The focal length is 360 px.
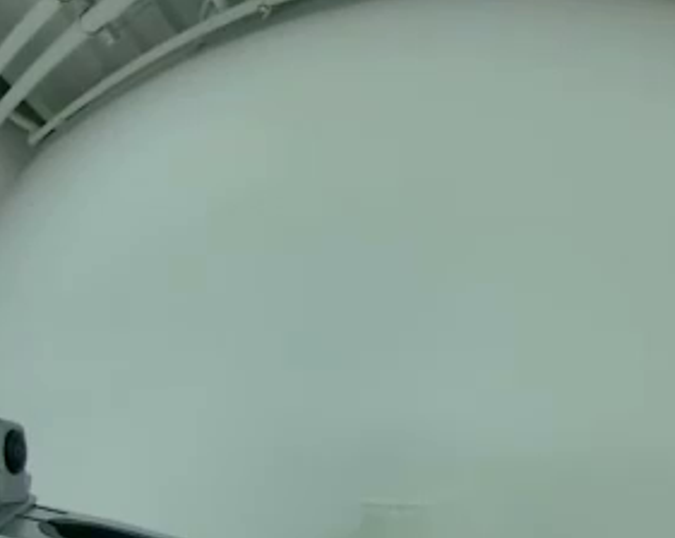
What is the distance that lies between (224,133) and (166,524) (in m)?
0.761

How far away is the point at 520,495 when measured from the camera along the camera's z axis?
259 millimetres

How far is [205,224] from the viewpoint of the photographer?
0.681 m

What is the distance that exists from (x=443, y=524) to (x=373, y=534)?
0.239 ft

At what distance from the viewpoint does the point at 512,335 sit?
357 mm

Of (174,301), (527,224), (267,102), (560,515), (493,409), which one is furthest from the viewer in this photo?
(267,102)

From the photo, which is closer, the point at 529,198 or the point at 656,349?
the point at 656,349

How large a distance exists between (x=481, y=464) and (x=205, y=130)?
0.917m

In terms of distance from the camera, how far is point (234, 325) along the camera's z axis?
0.520 metres

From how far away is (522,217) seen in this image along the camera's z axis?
17.34 inches

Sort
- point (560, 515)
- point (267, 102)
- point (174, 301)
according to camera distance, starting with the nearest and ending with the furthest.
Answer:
point (560, 515), point (174, 301), point (267, 102)

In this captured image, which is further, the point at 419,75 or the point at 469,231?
the point at 419,75

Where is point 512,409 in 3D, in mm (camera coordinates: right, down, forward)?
(172, 134, 311)

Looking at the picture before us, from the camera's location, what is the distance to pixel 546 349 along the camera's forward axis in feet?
1.093

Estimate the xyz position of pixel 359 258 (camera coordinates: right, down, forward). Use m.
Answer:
(0.028, -0.015, 0.497)

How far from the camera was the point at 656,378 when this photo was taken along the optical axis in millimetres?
266

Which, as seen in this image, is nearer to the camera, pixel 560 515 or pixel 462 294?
pixel 560 515

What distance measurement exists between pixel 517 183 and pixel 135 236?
0.718m

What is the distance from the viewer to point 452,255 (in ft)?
1.460

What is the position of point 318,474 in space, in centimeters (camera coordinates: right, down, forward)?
(-3.0, 21.4, 35.3)

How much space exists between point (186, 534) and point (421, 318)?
396 mm

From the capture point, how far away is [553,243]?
403 millimetres

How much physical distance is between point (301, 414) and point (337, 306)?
14.1 cm
